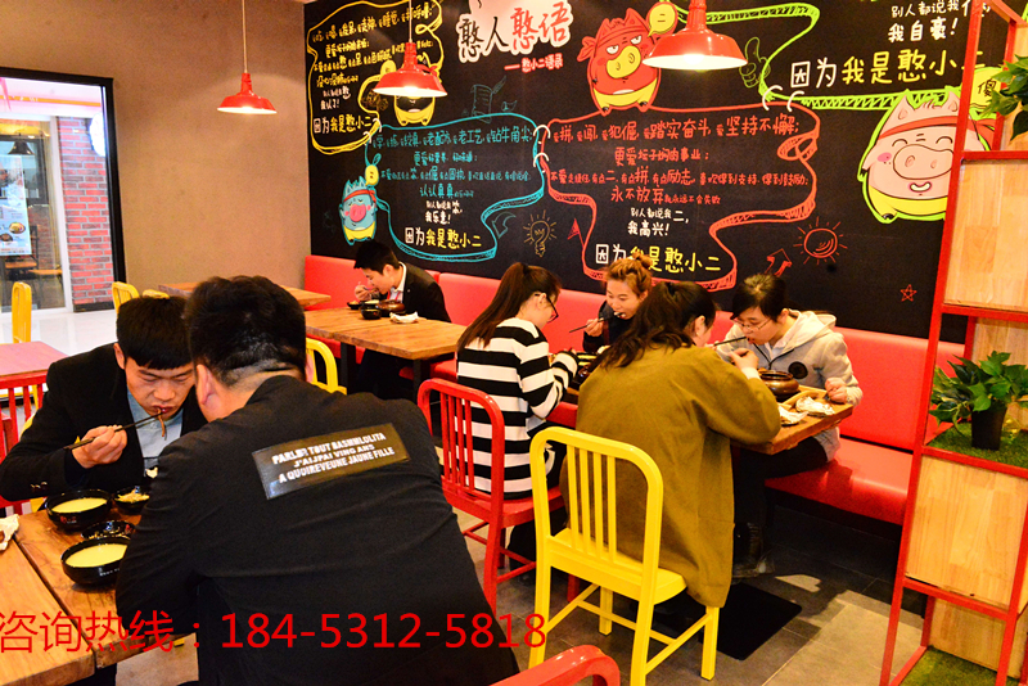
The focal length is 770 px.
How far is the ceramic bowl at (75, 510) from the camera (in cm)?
158.9
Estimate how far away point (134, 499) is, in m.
1.634
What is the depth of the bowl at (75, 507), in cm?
158.9
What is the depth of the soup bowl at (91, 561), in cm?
137.1
